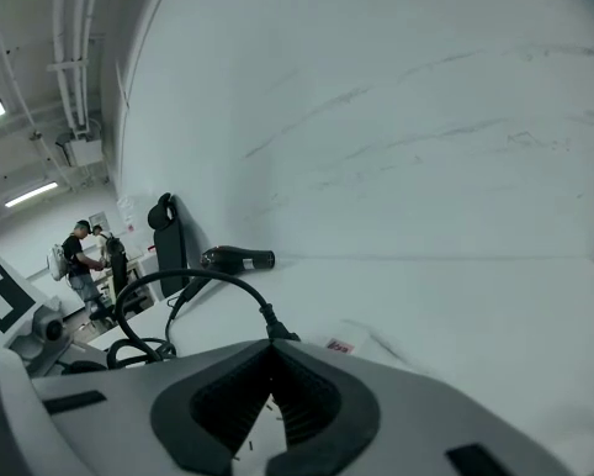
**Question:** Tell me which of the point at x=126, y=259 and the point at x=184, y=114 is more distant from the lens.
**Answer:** The point at x=126, y=259.

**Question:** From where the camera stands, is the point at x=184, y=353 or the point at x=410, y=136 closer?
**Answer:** The point at x=184, y=353.

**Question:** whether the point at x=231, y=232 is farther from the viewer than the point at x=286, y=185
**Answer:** Yes.

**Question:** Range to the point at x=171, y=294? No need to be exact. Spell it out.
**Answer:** Nine hundred sixty-six millimetres.

